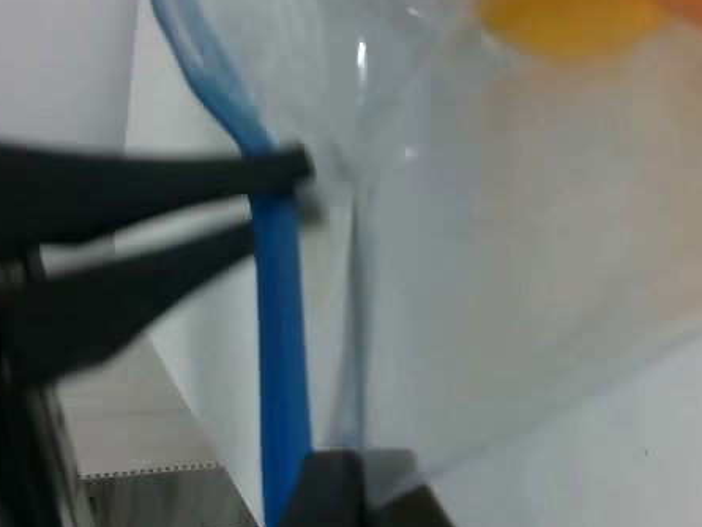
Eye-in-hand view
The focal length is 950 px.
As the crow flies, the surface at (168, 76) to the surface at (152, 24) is 5.8 cm.
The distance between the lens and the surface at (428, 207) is 34.5 cm.
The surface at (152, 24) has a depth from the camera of 67.7 cm.
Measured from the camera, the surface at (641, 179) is 25.8 cm away.
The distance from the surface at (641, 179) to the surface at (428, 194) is 10.1 cm.
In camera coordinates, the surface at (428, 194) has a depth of 34.6 cm.
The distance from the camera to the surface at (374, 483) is 10.4 cm.
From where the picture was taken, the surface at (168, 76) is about 64.3 cm away.
